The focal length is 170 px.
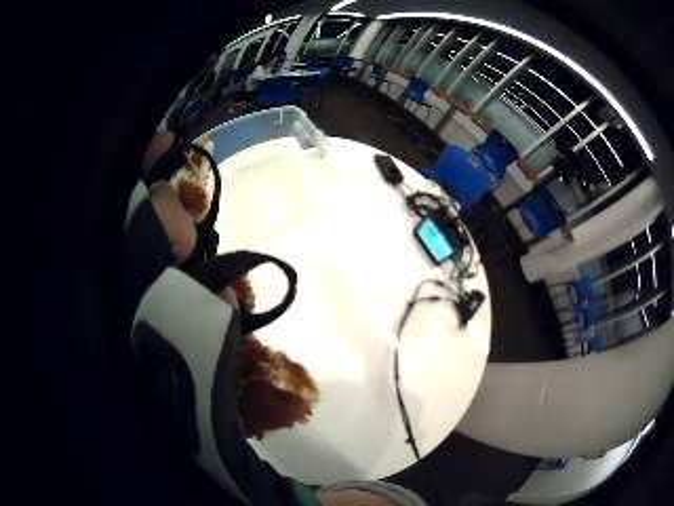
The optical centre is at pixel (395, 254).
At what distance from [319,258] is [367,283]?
116 millimetres

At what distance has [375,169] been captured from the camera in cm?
56.0

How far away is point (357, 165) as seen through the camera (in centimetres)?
53.1

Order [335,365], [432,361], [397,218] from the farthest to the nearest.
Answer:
[397,218]
[432,361]
[335,365]

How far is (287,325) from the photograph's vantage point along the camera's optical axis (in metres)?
0.254

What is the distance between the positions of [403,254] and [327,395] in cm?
36.2

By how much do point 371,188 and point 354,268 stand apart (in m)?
0.271

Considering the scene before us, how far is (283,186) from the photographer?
1.234 feet

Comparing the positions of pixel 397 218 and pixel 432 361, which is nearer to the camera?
pixel 432 361

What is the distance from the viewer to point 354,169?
0.516 metres

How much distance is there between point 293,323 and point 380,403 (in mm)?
225

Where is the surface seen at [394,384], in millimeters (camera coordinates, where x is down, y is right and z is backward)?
(261, 0, -284)

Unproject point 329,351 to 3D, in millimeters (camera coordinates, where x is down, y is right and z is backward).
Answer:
(174, -119, -267)

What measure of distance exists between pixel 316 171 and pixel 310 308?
0.392 meters

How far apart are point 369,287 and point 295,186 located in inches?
13.13

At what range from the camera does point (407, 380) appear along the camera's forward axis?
29.7 centimetres

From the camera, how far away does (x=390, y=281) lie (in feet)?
1.281

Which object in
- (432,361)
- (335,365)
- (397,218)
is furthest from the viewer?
(397,218)

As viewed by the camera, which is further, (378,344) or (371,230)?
(371,230)

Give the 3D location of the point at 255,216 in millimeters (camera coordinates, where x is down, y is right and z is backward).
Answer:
(-91, -326, -311)

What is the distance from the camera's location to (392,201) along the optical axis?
1.688 feet

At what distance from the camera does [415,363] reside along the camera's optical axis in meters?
0.323

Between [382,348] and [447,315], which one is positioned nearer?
[382,348]
